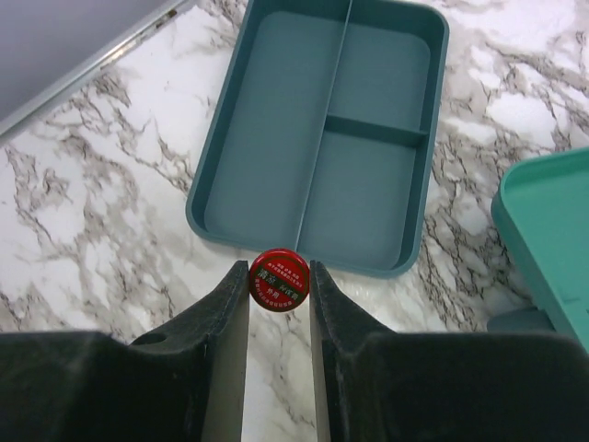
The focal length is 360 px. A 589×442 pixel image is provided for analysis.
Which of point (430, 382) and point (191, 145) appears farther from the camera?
point (191, 145)

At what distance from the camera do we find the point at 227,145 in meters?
0.282

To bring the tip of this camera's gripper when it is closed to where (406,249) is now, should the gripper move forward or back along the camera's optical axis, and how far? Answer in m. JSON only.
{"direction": "forward", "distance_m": 0.099}

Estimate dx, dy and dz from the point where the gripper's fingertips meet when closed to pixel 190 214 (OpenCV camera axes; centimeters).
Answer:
(-6.6, -2.6, 9.4)

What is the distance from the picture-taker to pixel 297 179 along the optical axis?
0.275 metres

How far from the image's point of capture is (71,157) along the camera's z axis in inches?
11.08

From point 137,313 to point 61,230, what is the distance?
0.088 metres

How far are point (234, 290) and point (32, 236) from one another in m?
0.238

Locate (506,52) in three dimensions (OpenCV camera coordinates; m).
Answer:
(0.176, -0.143, 0.300)

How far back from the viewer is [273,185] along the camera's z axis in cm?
27.4

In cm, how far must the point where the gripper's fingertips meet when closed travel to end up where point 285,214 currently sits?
12.2

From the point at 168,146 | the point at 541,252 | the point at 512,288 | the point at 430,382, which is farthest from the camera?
the point at 168,146

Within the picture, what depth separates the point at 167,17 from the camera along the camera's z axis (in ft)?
1.107

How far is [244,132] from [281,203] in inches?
2.57

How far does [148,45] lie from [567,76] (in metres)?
0.351

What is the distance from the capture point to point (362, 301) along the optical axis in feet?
0.832

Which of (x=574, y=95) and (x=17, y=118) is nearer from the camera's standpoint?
(x=574, y=95)

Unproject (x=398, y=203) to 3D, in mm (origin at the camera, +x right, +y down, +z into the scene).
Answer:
(75, -14, 269)

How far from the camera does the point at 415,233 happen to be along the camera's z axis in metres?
0.236

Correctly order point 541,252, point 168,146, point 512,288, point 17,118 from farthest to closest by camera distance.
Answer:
point 17,118 → point 168,146 → point 512,288 → point 541,252

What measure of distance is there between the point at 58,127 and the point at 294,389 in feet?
0.890

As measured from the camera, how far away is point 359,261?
10.20 inches

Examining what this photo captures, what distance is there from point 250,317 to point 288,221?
0.240ft

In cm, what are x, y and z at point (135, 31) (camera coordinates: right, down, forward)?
(-15.1, -17.9, 33.5)

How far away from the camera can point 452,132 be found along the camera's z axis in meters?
0.284

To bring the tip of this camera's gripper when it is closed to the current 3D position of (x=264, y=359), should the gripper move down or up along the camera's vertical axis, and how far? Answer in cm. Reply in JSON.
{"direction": "down", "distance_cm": 7.3}

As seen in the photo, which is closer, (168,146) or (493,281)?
(493,281)
